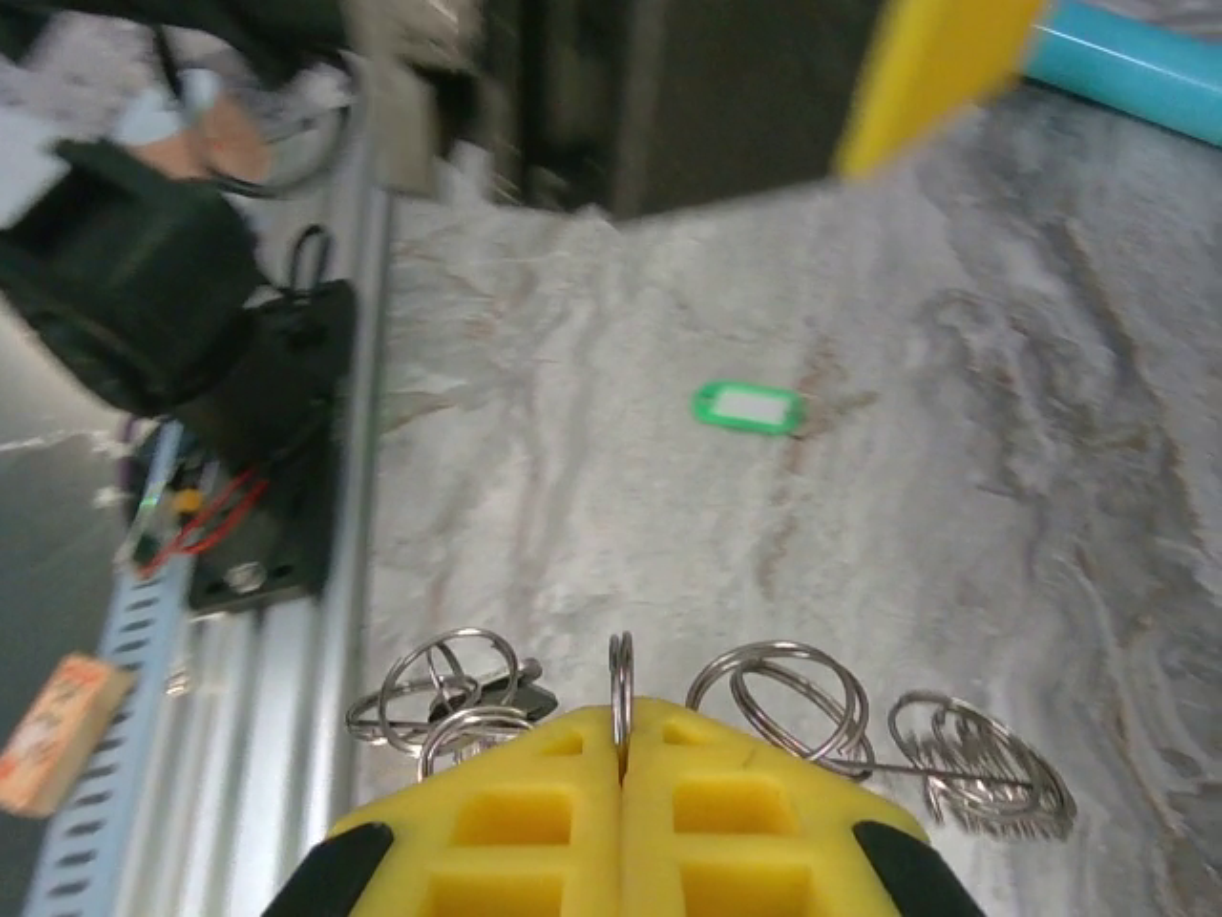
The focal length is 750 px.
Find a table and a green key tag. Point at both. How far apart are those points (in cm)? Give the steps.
Table: pixel (575, 383), depth ≈ 35.7 cm
Green key tag: pixel (749, 407), depth ≈ 31.9 cm
Gap across the image ≈ 7.8 cm
Depth gap = 35.7 - 31.9 = 3.8 cm
Straight-line distance = sqrt(gap across the image^2 + depth gap^2) = sqrt(7.8^2 + 3.8^2) = 8.7 cm
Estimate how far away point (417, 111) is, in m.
0.109
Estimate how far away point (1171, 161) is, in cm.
33.2
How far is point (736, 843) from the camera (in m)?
0.061
